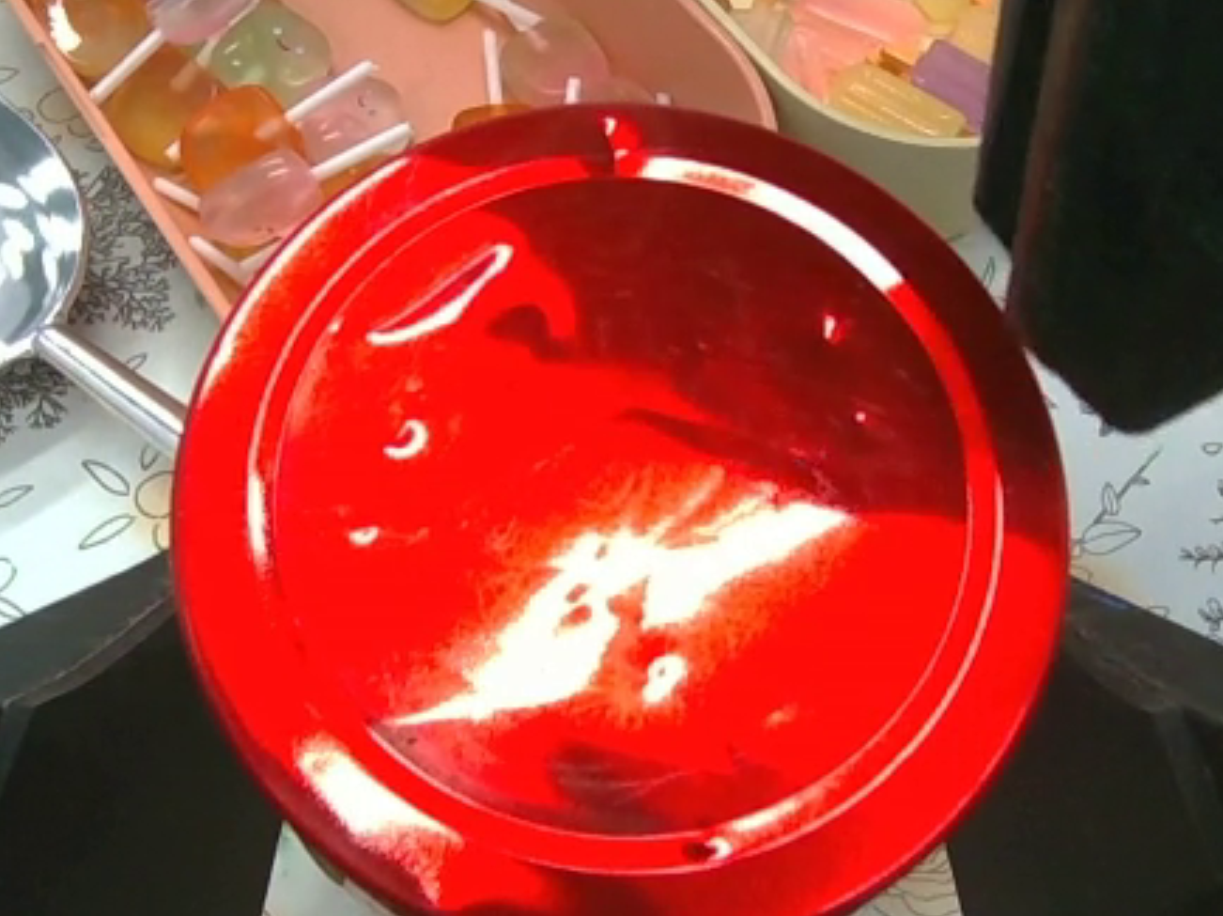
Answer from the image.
[INFO] object width the red lid (meters): 0.06
[INFO] the red lid observed depth (meters): 0.08
